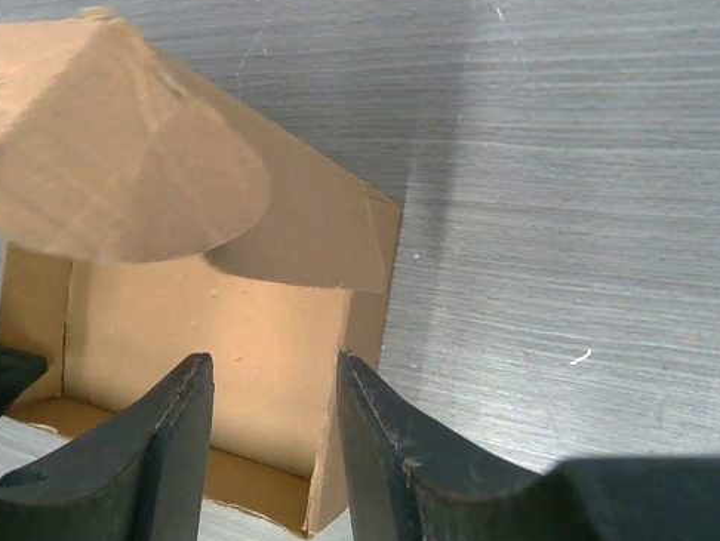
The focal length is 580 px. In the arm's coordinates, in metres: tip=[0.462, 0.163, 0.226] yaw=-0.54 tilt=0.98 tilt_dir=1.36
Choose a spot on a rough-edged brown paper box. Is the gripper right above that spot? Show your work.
Rough-edged brown paper box: at (172, 226)
Going straight down, the gripper lands at: (431, 332)
Error right in the image ≈ -0.012 m
Error up in the image ≈ 0.032 m
Image right, in the arm's axes = (cos(yaw), sin(yaw)) = (cos(-0.54), sin(-0.54)) = (0.858, -0.514)
Image up, in the arm's axes = (-sin(yaw), cos(yaw)) = (0.514, 0.858)
Move = error right × image right + error up × image up = -0.012 × (0.858, -0.514) + 0.032 × (0.514, 0.858) = (0.006, 0.034) m
Goal = tip + move = (0.462, 0.163) + (0.006, 0.034) = (0.468, 0.197) m
Length of the move = √(0.006² + 0.034²) = 0.035 m
Lined up (within 0.02 m)? 0.035 ≥ 0.02, so no
